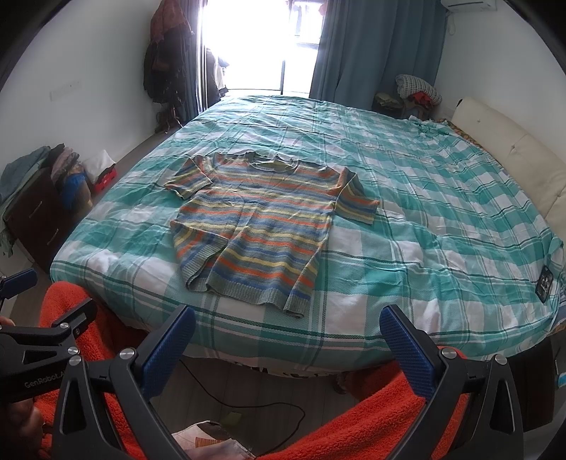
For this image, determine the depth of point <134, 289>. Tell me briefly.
Somewhere near 32.3 cm.
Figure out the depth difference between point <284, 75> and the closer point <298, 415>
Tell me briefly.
I'd say 182.0 cm.
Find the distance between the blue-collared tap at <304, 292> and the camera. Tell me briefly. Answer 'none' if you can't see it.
none
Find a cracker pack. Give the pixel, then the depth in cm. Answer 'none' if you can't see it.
none
